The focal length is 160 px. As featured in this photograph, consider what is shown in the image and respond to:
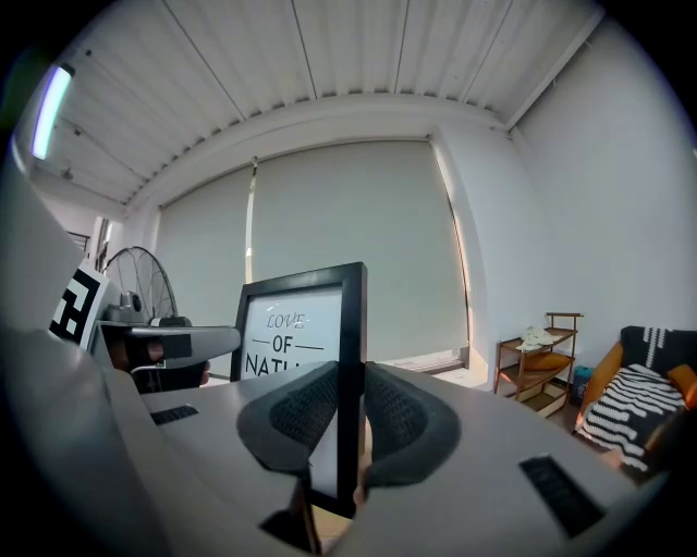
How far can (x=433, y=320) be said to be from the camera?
4.289ft

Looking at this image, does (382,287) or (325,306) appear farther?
(382,287)

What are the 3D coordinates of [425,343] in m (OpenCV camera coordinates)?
(0.622, 0.540, 1.293)

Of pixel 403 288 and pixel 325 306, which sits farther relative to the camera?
pixel 403 288

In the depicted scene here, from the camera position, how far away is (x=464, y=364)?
1345 mm

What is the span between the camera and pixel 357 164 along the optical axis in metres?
1.438

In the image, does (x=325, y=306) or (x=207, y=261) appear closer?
(x=325, y=306)

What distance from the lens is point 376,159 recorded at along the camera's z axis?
1440 millimetres

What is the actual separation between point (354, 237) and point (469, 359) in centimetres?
157.4

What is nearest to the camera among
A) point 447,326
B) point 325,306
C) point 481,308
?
point 325,306

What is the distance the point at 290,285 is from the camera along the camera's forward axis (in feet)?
0.467

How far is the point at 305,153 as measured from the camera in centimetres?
146.7

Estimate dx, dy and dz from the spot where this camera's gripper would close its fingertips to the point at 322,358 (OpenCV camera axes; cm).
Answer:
(-1.5, 0.7, 1.2)

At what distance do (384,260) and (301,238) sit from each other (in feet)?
2.456

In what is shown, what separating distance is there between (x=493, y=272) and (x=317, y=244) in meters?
1.480

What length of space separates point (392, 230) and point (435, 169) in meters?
0.884

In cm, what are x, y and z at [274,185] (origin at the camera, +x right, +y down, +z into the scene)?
(-77.8, -95.5, 144.6)

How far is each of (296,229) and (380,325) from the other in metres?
1.108

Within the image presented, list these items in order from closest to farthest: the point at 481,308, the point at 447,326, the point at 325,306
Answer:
the point at 325,306
the point at 481,308
the point at 447,326

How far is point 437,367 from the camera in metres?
1.382

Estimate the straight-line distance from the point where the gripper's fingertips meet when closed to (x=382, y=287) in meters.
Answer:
1.259

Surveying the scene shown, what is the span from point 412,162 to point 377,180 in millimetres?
454

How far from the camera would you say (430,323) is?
1306 millimetres

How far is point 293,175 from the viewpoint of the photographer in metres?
1.447

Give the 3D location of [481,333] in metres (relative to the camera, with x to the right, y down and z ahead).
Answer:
(1.087, 0.449, 1.143)

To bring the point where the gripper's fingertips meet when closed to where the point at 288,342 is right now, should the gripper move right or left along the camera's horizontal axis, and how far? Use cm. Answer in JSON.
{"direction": "left", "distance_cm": 4.8}

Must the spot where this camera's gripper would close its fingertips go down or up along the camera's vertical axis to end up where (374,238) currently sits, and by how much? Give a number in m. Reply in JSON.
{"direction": "up", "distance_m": 0.403}
